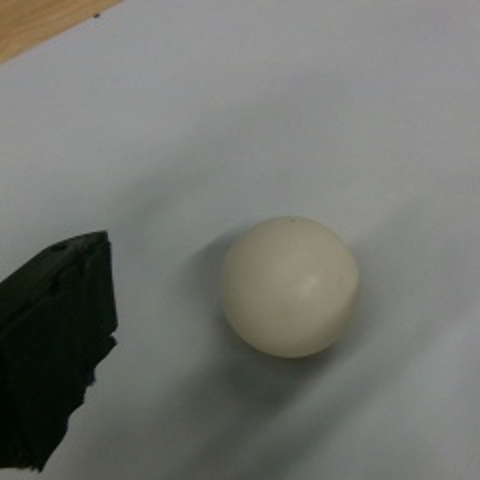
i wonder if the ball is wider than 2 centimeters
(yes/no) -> Yes.
